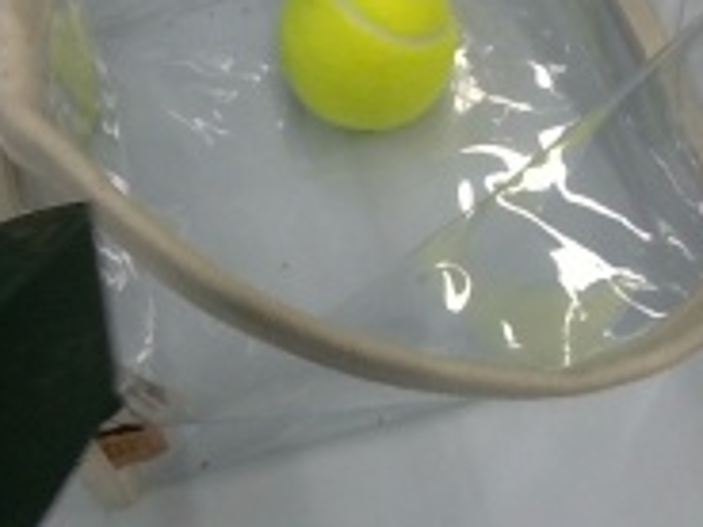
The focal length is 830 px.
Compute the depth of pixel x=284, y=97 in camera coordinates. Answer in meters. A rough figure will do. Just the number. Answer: 0.35
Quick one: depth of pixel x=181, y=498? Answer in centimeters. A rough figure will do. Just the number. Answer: 30
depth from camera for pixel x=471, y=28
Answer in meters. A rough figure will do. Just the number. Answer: 0.35
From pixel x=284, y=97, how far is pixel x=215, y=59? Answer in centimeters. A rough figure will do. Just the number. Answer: 4
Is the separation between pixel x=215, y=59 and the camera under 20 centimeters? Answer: no
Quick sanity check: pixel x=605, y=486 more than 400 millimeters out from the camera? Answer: no
